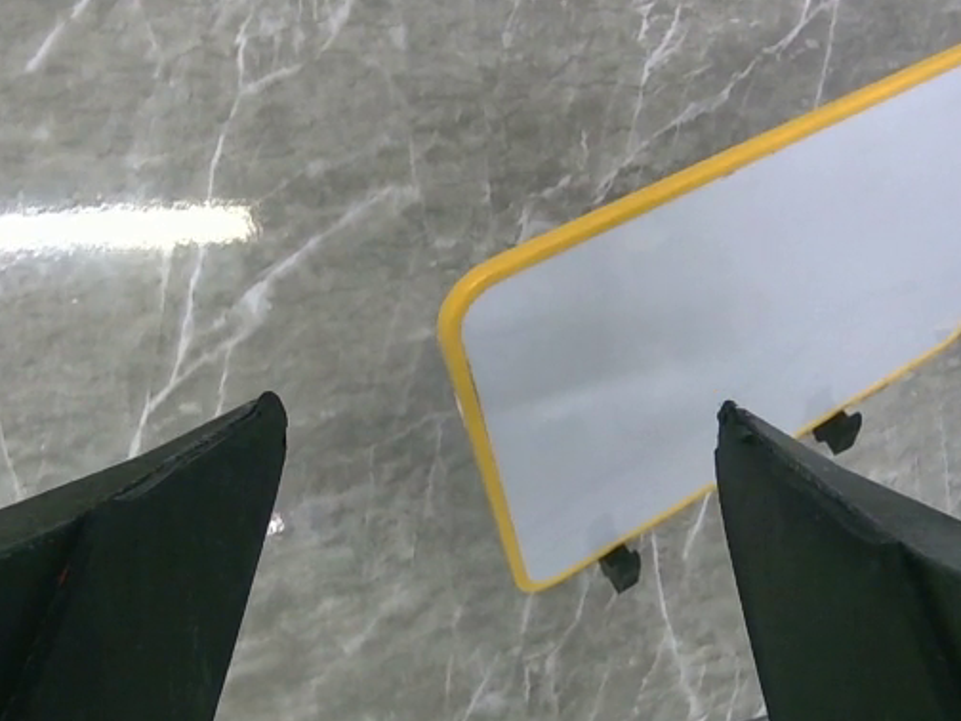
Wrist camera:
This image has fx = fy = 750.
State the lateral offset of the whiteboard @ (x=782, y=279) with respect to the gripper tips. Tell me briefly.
The off-center distance of the whiteboard @ (x=782, y=279) from the gripper centerline is 103mm right.
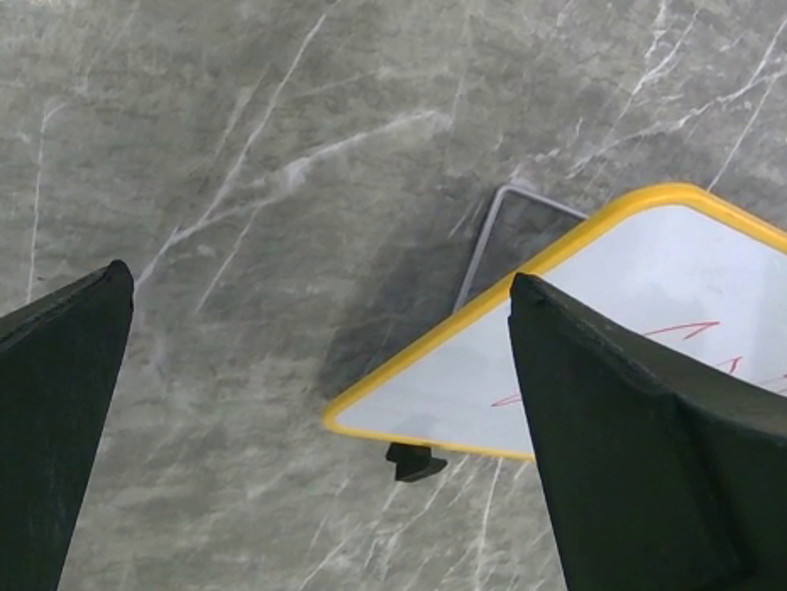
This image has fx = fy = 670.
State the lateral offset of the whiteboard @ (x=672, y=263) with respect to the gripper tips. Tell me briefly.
The off-center distance of the whiteboard @ (x=672, y=263) from the gripper centerline is 122mm right.
